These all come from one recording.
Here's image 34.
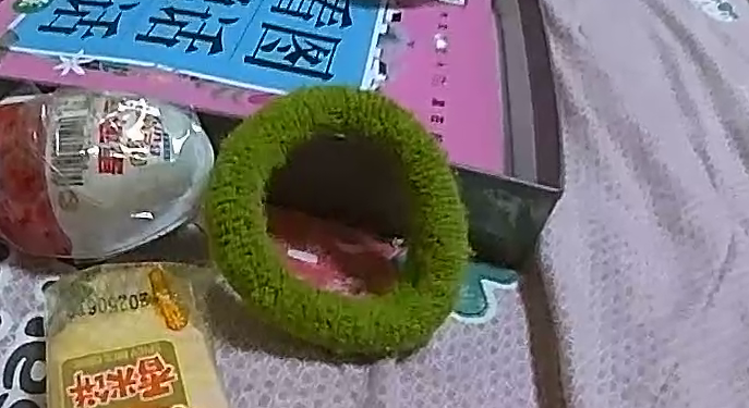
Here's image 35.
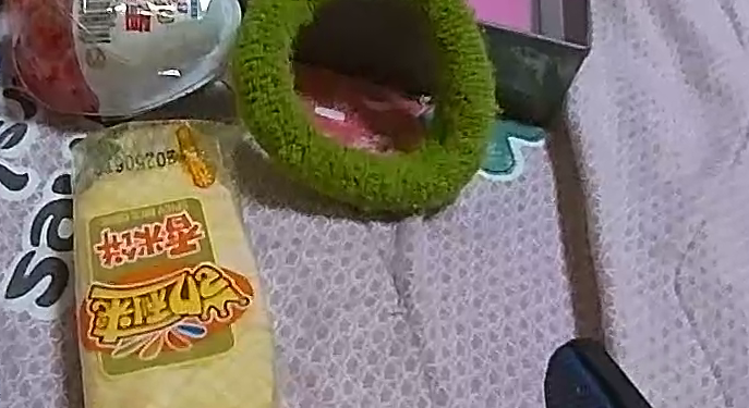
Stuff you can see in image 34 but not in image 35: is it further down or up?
up

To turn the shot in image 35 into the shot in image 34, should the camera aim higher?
yes

